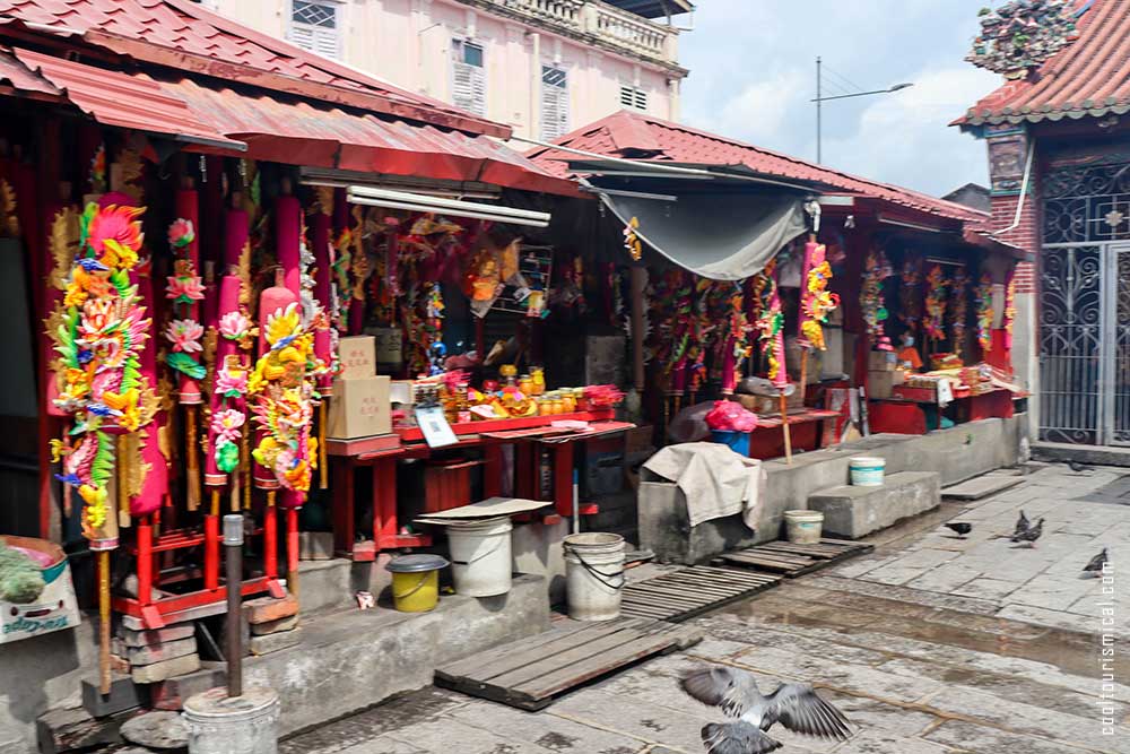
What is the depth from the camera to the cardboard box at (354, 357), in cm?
709.8
